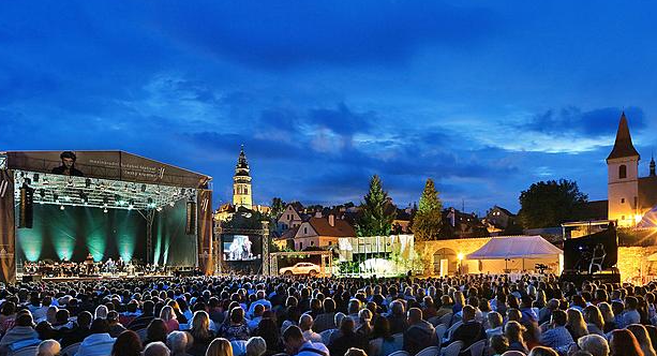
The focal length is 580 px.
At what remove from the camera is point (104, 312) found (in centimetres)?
841

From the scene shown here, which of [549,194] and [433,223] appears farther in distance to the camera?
[549,194]

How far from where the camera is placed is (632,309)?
8873 mm

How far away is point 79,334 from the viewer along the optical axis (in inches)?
273

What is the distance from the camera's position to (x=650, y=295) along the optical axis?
1166cm

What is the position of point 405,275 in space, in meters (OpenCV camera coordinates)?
(3.93, 4.97, 29.75)

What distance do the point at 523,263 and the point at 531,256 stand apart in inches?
467

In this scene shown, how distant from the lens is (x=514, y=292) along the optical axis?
44.9 ft

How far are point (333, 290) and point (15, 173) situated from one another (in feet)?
48.0

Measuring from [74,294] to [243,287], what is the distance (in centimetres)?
419

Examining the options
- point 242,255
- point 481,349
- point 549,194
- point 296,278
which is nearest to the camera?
point 481,349

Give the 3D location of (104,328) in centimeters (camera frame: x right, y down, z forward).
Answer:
(-259, 174, 663)

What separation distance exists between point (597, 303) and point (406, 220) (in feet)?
196

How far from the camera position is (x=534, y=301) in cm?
1252

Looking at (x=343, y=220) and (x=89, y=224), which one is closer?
(x=89, y=224)

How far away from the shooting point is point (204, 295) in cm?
1218

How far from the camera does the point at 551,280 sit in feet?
63.3

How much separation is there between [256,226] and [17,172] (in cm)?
1522

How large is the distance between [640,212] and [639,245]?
29.7m

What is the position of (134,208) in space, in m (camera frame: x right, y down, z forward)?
(-9.79, 1.56, 29.20)

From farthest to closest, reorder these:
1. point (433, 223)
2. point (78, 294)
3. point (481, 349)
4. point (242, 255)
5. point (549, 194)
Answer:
point (549, 194) > point (433, 223) > point (242, 255) > point (78, 294) > point (481, 349)

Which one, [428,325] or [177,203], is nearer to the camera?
[428,325]

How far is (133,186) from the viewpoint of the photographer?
25.9 metres
